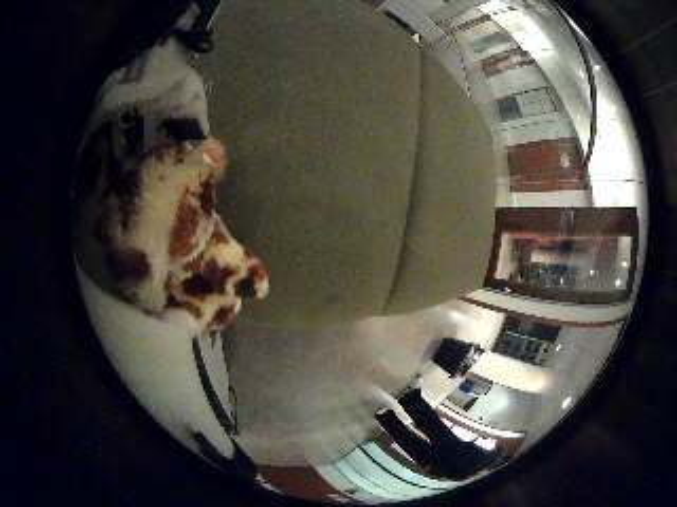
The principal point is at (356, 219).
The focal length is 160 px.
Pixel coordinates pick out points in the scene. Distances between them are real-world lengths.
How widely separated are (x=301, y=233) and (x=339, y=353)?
2.936ft

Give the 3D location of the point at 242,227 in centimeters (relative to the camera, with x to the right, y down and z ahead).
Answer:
(-10.8, 1.1, 12.8)

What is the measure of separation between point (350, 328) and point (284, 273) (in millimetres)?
780

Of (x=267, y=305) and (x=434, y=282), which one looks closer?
(x=267, y=305)

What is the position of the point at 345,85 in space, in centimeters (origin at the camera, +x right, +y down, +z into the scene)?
(-1.6, -18.0, 17.8)

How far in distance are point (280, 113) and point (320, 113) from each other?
4.7 centimetres

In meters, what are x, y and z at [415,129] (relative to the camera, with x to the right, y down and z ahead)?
(0.104, -0.154, 0.251)

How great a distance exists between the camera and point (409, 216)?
0.794 feet

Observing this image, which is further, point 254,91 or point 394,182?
point 394,182

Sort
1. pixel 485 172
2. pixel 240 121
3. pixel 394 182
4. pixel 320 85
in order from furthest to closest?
1. pixel 485 172
2. pixel 394 182
3. pixel 320 85
4. pixel 240 121

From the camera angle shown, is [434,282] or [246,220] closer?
[246,220]

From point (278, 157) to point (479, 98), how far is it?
301.1 centimetres

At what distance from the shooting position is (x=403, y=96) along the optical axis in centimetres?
23.6

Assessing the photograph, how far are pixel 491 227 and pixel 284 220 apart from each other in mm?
701

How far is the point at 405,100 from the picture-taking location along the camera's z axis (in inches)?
9.40

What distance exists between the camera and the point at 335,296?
181mm

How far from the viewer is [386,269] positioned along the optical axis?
0.725 feet

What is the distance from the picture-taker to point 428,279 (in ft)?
0.91

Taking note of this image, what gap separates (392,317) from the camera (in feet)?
2.84

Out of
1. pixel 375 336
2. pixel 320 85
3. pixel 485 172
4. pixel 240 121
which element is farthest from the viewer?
pixel 375 336

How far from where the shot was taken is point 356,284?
0.20 metres

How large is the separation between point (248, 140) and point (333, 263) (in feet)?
0.52

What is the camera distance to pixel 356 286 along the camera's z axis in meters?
0.20
